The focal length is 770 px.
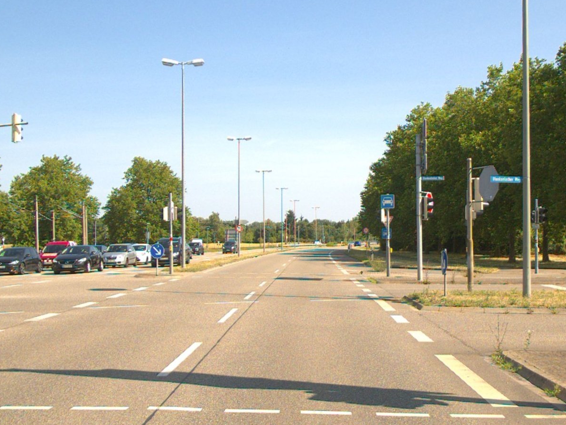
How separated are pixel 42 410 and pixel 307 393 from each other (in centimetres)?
259

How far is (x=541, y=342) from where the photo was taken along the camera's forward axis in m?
12.0

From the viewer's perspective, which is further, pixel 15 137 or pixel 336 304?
pixel 15 137

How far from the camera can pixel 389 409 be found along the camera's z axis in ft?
23.6

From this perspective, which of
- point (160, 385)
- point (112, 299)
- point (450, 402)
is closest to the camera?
point (450, 402)

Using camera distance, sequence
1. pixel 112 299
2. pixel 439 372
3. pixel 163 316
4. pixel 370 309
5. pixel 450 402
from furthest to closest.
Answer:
pixel 112 299, pixel 370 309, pixel 163 316, pixel 439 372, pixel 450 402

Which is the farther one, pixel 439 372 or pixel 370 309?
pixel 370 309

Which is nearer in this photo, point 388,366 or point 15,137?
point 388,366

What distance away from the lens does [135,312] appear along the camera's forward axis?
667 inches

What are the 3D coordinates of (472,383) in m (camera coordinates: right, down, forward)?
(2.12, 1.83, 8.46)

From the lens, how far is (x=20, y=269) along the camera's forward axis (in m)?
41.3

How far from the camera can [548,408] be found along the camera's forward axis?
7.26m

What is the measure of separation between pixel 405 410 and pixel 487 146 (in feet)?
175

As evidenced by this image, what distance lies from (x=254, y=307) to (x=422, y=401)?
10779mm

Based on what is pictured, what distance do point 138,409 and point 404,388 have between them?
9.27 ft

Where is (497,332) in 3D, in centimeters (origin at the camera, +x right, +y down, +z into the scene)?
(374, 200, 1319)

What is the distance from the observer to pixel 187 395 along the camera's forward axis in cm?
773

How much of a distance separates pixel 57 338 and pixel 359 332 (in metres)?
5.06

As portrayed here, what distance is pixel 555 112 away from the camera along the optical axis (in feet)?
167

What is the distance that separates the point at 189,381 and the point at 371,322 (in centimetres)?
718

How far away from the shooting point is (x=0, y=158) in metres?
68.7

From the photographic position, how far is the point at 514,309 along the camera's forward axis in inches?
669

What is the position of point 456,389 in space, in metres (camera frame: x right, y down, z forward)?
(1.88, 1.82, 8.20)
